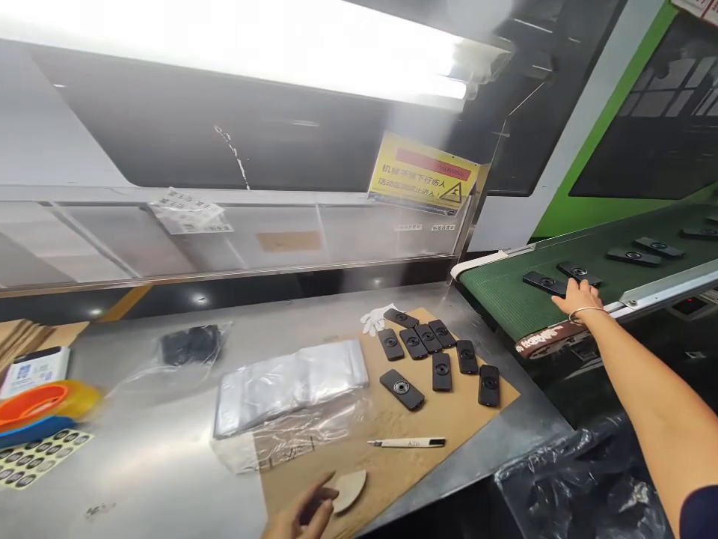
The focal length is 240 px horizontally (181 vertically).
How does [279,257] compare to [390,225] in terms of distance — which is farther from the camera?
[279,257]

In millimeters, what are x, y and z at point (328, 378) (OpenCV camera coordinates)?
(-65, 350, 629)

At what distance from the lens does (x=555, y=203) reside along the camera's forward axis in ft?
2.366

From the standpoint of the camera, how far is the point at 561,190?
689mm

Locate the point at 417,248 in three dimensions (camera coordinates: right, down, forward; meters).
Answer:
(0.201, -0.096, 0.806)

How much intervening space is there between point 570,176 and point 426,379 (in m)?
0.986

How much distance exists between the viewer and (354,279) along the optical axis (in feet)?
5.116

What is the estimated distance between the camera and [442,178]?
611 millimetres

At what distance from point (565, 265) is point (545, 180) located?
40.2cm

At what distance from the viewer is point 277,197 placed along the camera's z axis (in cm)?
62.6

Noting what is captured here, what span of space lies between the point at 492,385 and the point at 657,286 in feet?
1.691

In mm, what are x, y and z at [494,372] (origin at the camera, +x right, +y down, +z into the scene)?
(357, 371, 565)

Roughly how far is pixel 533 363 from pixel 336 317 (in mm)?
784

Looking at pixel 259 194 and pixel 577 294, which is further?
pixel 259 194

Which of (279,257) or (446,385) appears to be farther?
(279,257)

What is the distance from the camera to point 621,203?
0.670 m

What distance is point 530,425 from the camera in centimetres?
46.4

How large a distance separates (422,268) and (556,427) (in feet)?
3.886

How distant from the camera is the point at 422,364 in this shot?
0.637 metres

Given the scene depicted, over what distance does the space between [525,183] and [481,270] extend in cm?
42.9

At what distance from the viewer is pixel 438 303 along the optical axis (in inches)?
33.25
